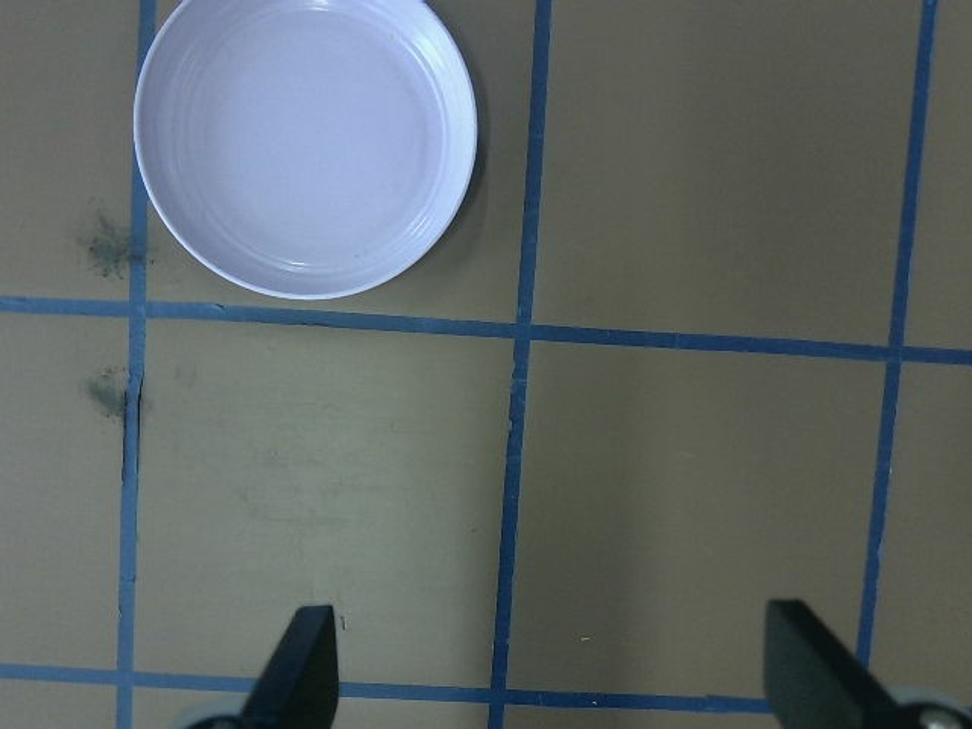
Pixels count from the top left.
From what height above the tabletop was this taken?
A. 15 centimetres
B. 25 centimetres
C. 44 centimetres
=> C
